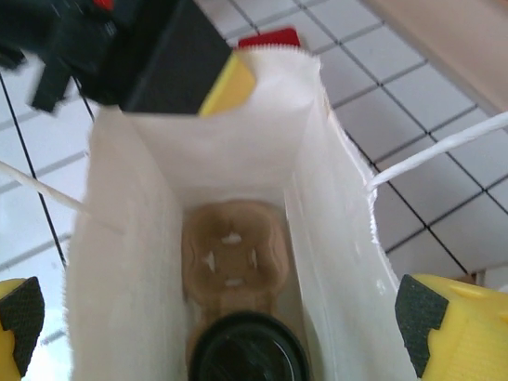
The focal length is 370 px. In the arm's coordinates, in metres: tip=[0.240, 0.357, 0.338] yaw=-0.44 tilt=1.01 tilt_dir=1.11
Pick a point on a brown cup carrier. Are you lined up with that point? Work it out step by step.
Brown cup carrier: pixel (235, 256)
Going straight down, the gripper lands at: (211, 364)
Offset right in the picture ≈ 0.025 m
Offset up in the picture ≈ 0.095 m
Picture right, in the arm's axes = (cos(yaw), sin(yaw)) = (cos(-0.44), sin(-0.44)) = (0.905, -0.426)
Picture up, in the arm's axes = (-sin(yaw), cos(yaw)) = (0.426, 0.905)
Move = offset right * picture right + offset up * picture up = 0.025 * (0.905, -0.426) + 0.095 * (0.426, 0.905) = (0.063, 0.075) m
Goal = tip + move = (0.240, 0.357) + (0.063, 0.075) = (0.303, 0.432) m
Length of the move = sqrt(0.063^2 + 0.075^2) = 0.098 m
Lined up (within 0.02 m)? 0.098 >= 0.02, so no
